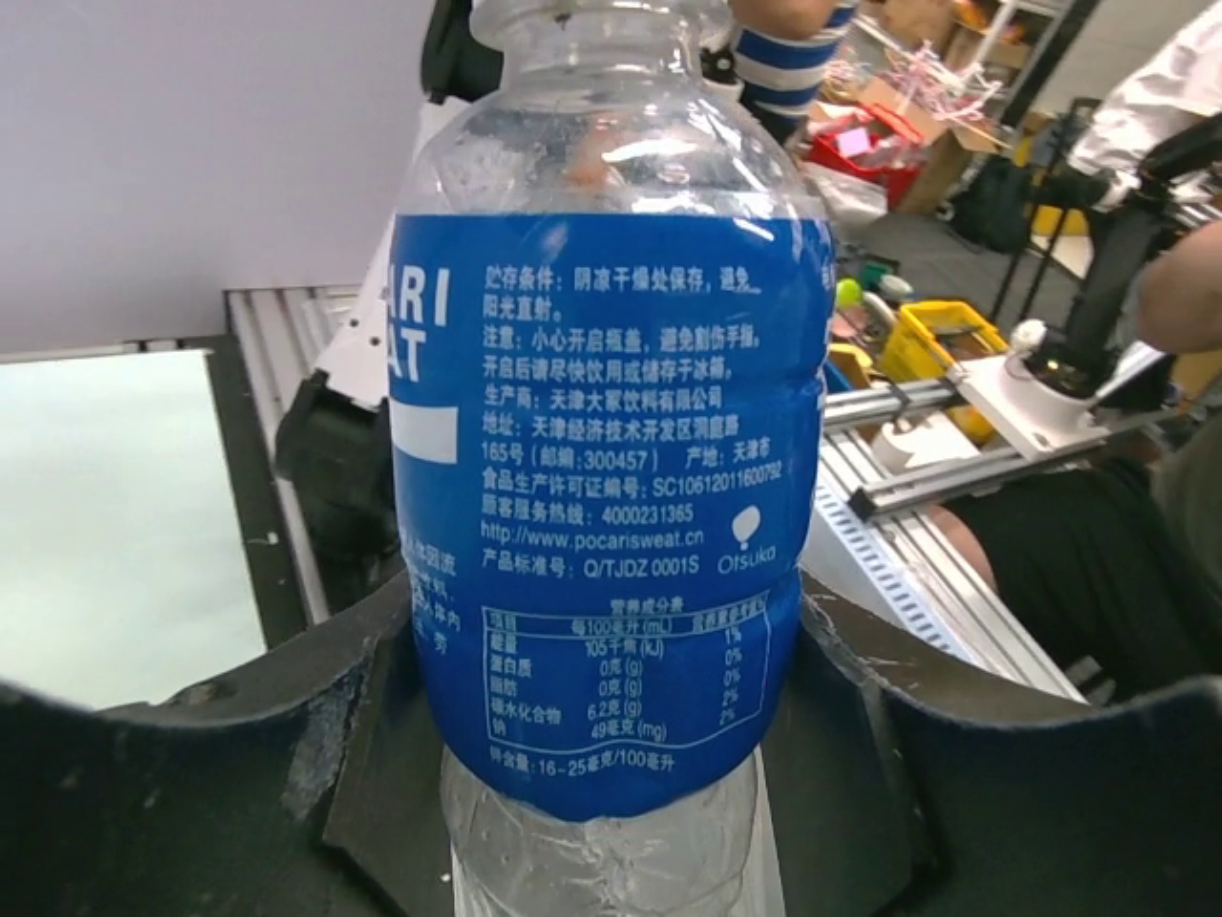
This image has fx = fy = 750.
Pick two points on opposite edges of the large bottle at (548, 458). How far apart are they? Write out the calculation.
Real size ≈ 5.2 cm
Opposite edges: (396, 458), (816, 458)
Size in pixels = 816 − 396 = 420 px
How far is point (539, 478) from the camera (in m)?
0.081
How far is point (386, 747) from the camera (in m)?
0.091
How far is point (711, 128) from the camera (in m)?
0.086
